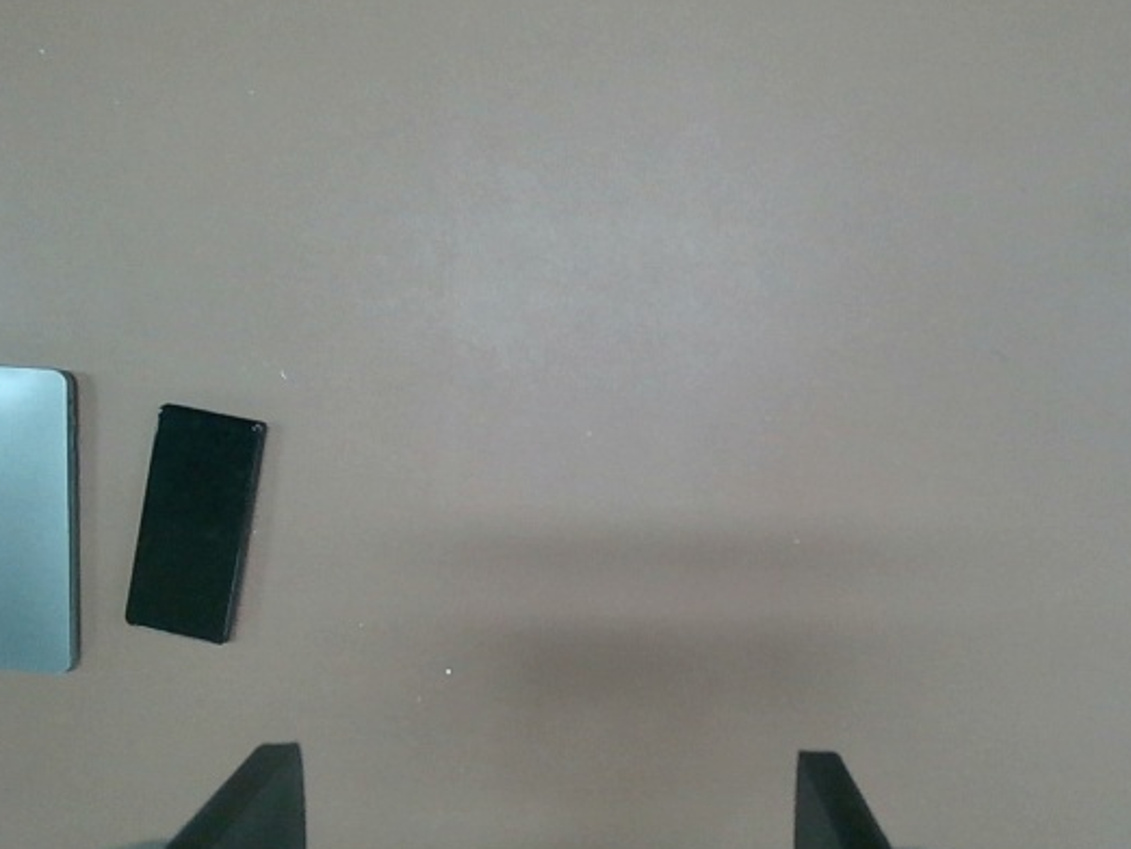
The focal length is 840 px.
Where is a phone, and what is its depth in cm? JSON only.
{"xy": [198, 525], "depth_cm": 57.1}
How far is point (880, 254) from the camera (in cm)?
55.7
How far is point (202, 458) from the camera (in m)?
0.567
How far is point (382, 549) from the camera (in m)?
0.582
